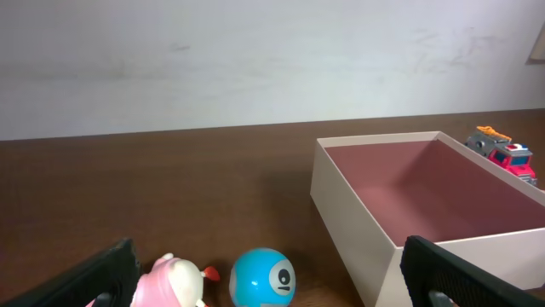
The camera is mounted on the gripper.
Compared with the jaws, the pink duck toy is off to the left.
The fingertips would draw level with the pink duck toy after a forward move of nine centimetres.
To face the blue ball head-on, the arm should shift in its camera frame down.
